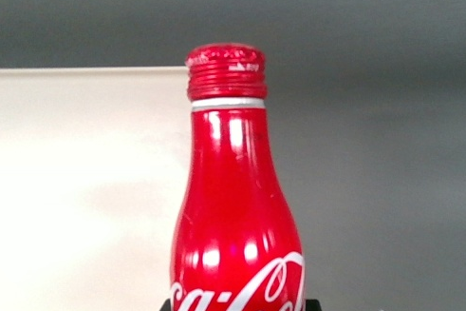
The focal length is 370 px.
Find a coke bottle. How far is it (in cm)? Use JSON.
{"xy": [235, 249], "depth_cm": 11.5}
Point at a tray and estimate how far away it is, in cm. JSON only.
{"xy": [58, 202], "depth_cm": 36.1}
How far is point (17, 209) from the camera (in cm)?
36.4
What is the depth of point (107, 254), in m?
0.369
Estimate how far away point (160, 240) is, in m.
0.364
